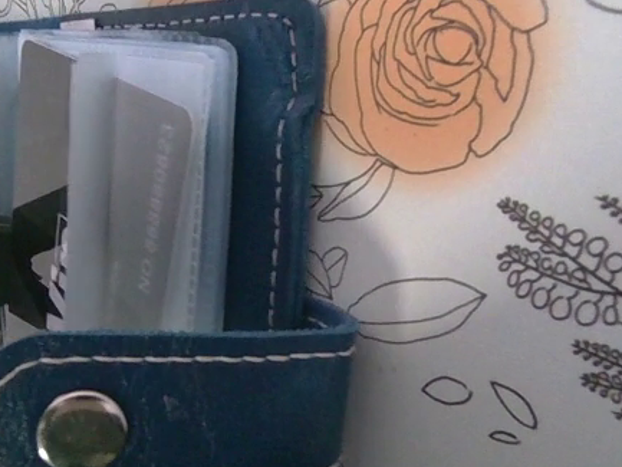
[request] I need to know: is the point at <582, 66> over 4 centimetres from the camera?
[reply] Yes
[request] Determine whether the point at <359, 59> is positioned at a distance of less than 4.7 centimetres from the camera.
[reply] No
[request] Distance between the point at <471, 289> and the point at <582, 66> please
Measure in centimeters.
[reply] The distance from the point at <471, 289> to the point at <582, 66> is 2.6 centimetres.
[request] Where along the depth axis is the point at <201, 370>, counting from the camera, in centimeters?
[reply] The point at <201, 370> has a depth from the camera of 7.1 centimetres.
[request] For the log: distance between the point at <423, 82> and the point at <391, 285>, in centimeters?
[reply] The segment joining the point at <423, 82> and the point at <391, 285> has a length of 2.5 centimetres.
